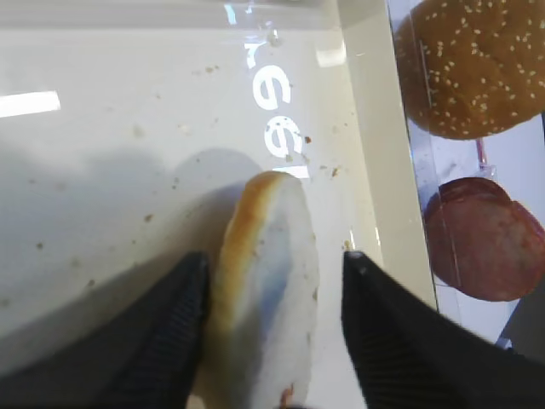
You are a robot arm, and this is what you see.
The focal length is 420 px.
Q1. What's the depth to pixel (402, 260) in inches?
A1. Looks like 9.6 inches.

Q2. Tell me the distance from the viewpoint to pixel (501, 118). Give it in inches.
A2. The camera is 8.8 inches from pixel (501, 118).

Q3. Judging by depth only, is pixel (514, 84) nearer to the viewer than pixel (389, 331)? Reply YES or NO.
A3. NO

